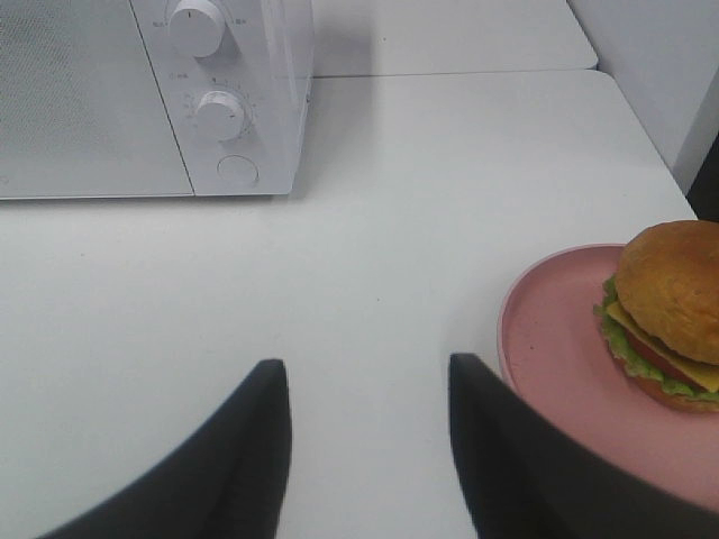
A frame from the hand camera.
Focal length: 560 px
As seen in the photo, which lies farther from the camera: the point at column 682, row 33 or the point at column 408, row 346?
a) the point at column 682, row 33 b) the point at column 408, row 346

a

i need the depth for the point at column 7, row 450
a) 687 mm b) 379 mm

b

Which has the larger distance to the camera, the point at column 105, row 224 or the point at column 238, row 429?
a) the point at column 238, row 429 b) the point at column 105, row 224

b

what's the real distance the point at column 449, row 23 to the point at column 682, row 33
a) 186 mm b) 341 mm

b

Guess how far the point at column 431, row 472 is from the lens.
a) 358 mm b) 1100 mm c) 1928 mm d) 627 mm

a

